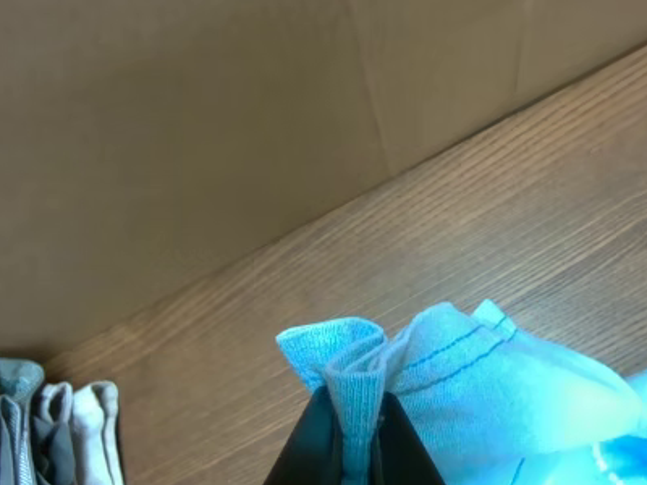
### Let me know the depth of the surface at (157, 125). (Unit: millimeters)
323 mm

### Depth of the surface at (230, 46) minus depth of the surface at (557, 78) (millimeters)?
-201 mm

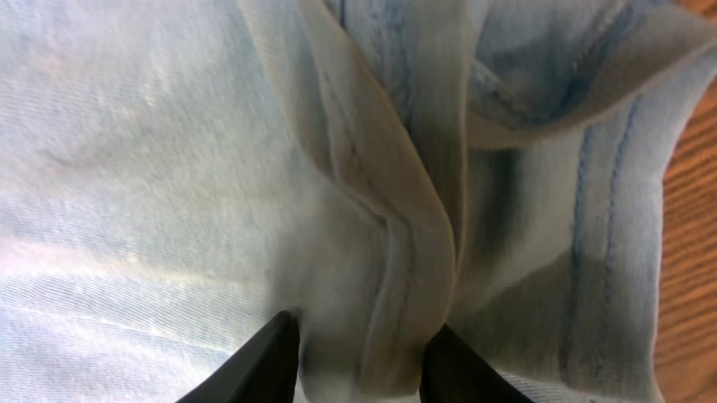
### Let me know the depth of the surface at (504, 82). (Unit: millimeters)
71 mm

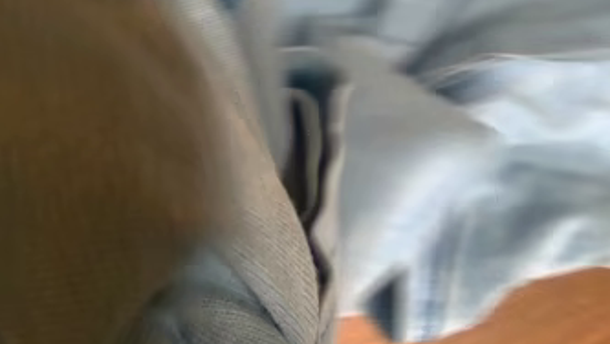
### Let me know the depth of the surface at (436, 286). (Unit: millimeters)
255 mm

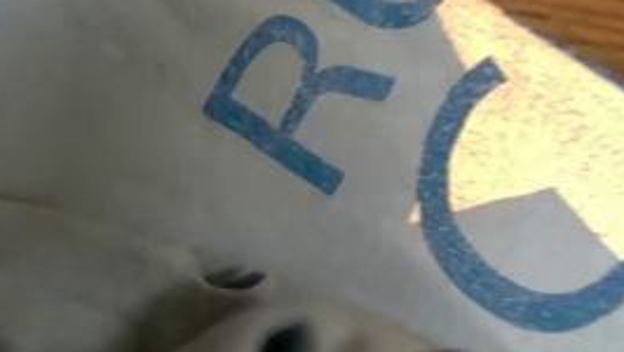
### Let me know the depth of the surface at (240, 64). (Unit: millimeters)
154 mm

